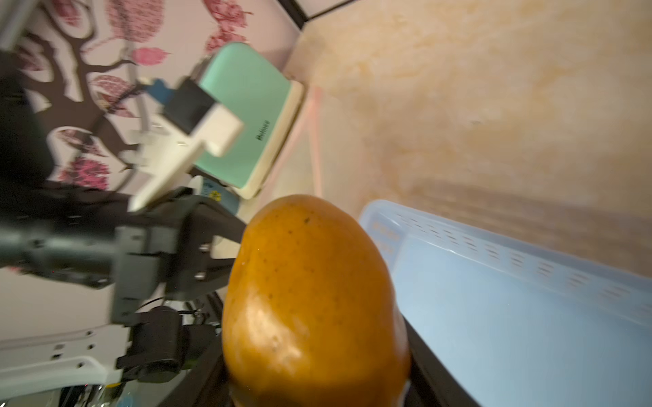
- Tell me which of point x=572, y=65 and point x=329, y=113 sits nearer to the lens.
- Point x=572, y=65.
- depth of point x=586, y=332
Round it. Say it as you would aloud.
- Seventeen centimetres.
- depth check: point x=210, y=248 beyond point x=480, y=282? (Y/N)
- N.
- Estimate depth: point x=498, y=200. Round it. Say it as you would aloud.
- Twenty-three centimetres.
